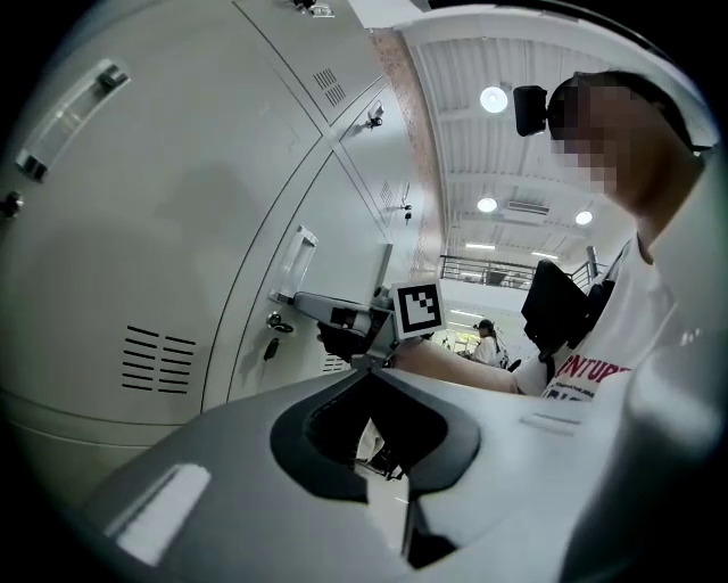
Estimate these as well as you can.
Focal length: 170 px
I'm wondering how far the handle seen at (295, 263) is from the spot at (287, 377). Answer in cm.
The direct distance between the spot at (287, 377) and the handle seen at (295, 263) works out to 16.9 centimeters.

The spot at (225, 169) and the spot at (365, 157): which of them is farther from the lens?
Between the spot at (225, 169) and the spot at (365, 157), the more distant from the lens is the spot at (365, 157).

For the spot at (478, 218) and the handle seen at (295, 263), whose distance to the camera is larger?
Between the spot at (478, 218) and the handle seen at (295, 263), the more distant from the lens is the spot at (478, 218).

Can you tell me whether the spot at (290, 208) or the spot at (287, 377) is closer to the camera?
The nearer to the camera, of the spot at (290, 208) and the spot at (287, 377), is the spot at (290, 208).

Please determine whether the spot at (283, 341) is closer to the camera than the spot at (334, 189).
yes

